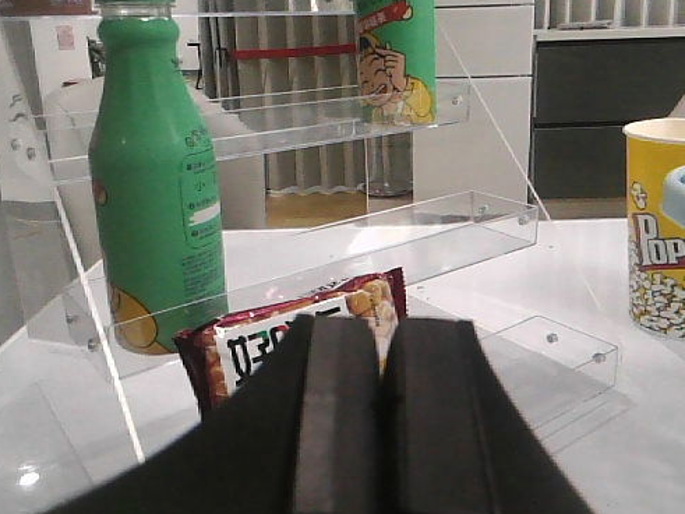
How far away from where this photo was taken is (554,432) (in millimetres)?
476

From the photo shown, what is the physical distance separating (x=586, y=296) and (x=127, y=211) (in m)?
0.485

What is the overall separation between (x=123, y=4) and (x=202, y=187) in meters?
0.100

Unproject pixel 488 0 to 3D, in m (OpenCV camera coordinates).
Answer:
(0.696, -1.217, 3.158)

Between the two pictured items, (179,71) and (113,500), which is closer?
(113,500)

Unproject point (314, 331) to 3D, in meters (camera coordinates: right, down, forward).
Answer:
(-0.004, 0.012, 0.110)

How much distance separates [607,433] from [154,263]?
1.053 ft

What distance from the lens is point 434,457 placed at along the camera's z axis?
7.9 centimetres

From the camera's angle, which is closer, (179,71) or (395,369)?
(395,369)

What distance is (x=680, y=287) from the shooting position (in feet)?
1.872

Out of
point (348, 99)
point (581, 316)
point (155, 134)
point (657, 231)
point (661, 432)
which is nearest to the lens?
point (155, 134)

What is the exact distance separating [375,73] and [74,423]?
0.347 m

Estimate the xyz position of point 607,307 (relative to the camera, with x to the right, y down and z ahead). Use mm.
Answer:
(258, 50, 658)

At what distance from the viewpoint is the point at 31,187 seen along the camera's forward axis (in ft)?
1.398

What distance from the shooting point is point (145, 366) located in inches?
15.32

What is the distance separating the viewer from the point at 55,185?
39.6cm

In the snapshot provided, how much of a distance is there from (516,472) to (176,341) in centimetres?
30.2

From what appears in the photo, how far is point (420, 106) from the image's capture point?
54.3 centimetres

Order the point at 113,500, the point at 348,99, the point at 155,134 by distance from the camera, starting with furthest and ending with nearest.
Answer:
the point at 348,99 > the point at 155,134 > the point at 113,500

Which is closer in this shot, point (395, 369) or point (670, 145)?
point (395, 369)

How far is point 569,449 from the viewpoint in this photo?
0.458 meters

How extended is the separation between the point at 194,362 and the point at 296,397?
0.276m

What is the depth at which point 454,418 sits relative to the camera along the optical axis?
0.285 feet
